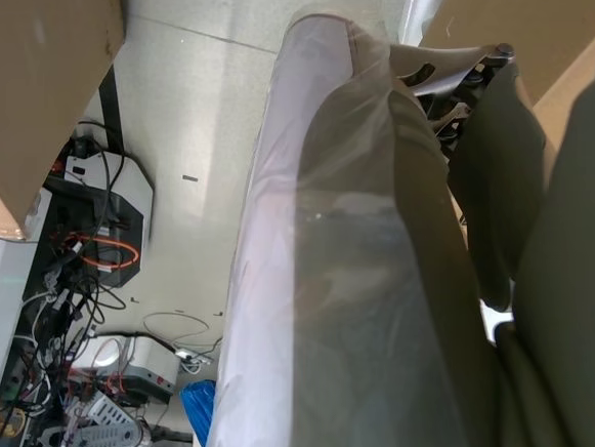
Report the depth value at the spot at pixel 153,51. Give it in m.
Approximately 0.783 m
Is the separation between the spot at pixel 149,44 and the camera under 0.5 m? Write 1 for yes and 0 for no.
0
